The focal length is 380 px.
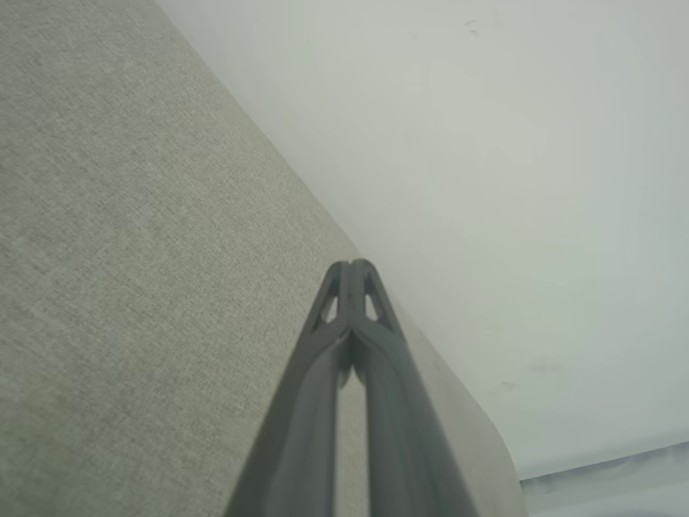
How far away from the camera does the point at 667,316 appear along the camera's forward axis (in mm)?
709

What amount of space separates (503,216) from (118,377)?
1.948ft

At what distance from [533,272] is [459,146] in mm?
291

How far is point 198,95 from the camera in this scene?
31.1 cm

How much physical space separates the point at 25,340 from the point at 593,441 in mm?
1246

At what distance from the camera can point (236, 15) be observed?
491 millimetres

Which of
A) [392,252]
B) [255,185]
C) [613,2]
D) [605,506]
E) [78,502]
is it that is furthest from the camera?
[605,506]

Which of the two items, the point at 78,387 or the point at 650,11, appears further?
the point at 650,11

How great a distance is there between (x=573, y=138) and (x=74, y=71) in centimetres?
59.1

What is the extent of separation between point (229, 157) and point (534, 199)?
494mm

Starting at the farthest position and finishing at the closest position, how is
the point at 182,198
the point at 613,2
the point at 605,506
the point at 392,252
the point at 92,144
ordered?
the point at 605,506 > the point at 392,252 > the point at 613,2 > the point at 182,198 > the point at 92,144

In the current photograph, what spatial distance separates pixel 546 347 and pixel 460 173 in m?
0.46

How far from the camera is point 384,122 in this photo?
1.801 feet

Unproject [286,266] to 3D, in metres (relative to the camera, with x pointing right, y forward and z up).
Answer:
(-0.044, 0.297, -0.006)

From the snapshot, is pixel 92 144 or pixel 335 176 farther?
pixel 335 176

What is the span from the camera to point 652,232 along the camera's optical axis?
605 mm

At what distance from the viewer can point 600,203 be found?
58.5cm

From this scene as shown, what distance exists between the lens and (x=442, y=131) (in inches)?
21.49

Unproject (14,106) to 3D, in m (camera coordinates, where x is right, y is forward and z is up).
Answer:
(-0.154, 0.177, 0.071)

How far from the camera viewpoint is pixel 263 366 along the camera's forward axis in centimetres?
23.4

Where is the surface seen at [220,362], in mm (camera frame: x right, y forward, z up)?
(-66, 210, -56)

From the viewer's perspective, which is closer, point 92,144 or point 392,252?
point 92,144

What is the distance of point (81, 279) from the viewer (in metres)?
0.17
